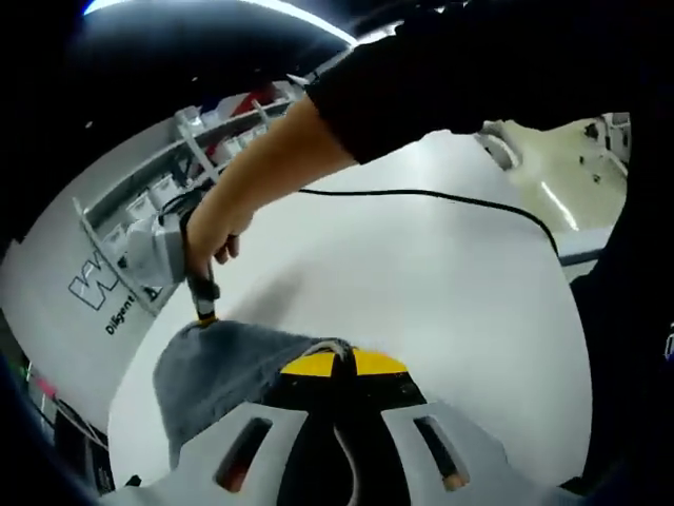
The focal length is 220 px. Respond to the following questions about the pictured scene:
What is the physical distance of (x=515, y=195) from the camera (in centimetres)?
17.7

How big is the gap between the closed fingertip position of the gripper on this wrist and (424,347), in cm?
6.0

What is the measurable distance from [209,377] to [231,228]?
0.159 meters

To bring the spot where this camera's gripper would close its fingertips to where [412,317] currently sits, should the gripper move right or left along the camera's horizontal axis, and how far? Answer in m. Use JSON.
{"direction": "right", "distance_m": 0.056}

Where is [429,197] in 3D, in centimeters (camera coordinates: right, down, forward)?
(11.5, -7.0, 26.8)

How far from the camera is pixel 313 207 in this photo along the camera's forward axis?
1.655ft

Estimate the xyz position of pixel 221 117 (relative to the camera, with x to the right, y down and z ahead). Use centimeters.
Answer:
(-213.0, -240.5, 304.4)

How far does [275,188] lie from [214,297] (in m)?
0.145

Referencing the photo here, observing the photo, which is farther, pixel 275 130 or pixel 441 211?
pixel 441 211

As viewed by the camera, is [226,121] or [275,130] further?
[226,121]

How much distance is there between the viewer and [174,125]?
1.945m

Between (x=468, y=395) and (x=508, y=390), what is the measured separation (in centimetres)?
2.4

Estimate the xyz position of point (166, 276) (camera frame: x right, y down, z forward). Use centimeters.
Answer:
(-17.9, 2.5, 17.8)

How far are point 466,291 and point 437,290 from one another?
0.94 inches

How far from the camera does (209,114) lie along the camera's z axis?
86.55 inches

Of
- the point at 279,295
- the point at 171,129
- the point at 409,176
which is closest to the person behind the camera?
the point at 279,295

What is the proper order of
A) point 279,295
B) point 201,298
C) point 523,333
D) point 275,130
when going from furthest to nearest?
point 279,295 > point 201,298 > point 275,130 > point 523,333

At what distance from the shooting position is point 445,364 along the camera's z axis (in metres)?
0.114

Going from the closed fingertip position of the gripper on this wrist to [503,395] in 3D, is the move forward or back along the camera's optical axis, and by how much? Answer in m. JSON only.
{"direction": "back", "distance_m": 0.048}

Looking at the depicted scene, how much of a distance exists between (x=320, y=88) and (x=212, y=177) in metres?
2.523

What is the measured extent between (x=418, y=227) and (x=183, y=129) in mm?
2800

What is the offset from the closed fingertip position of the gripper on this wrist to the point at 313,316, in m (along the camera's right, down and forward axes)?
(-0.025, 0.015, 0.094)

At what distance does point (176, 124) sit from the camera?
6.087 feet

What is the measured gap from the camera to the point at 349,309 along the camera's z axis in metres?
0.200

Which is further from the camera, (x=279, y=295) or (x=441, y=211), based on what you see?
(x=279, y=295)

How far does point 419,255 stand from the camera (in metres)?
0.203

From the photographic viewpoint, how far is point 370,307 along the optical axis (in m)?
0.188
